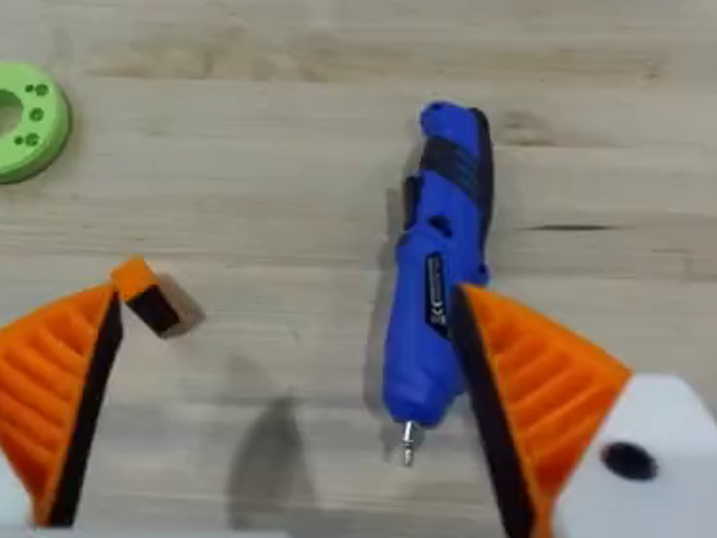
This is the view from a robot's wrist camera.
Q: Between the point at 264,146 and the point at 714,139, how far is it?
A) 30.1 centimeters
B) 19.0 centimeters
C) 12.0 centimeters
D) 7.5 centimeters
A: A
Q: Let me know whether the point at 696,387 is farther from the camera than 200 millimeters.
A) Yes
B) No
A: A
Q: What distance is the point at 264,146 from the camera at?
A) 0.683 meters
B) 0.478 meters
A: B
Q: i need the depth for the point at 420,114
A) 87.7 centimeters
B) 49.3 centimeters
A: B
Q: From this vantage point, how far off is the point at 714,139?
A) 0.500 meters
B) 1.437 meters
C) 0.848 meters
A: A
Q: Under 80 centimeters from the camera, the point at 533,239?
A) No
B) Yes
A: B
